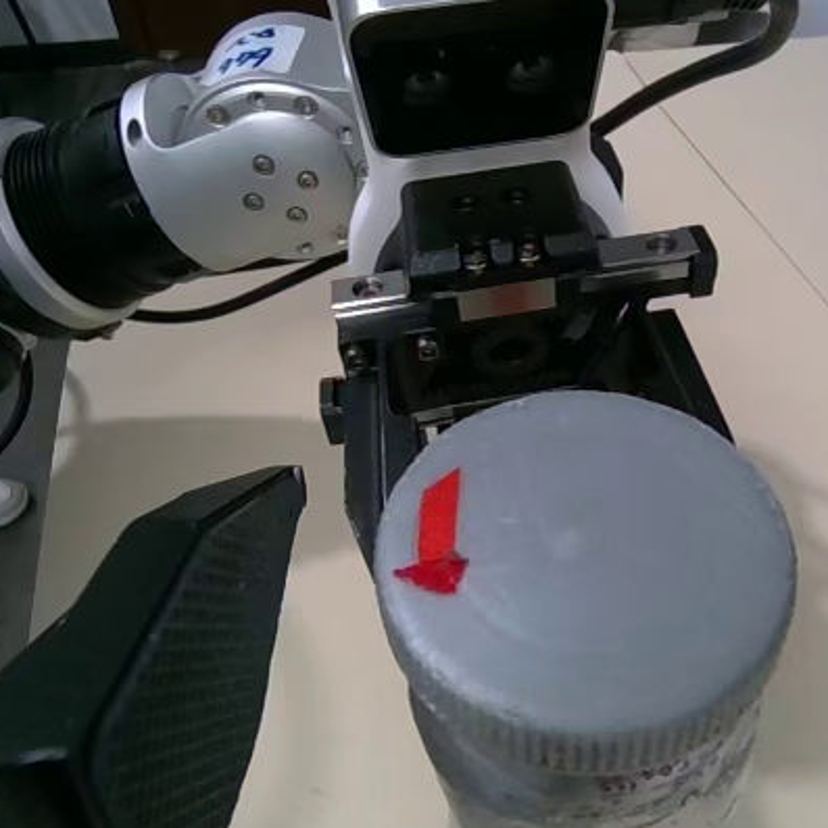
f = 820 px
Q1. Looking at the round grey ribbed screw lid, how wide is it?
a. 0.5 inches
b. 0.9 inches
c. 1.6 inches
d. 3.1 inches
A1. c.

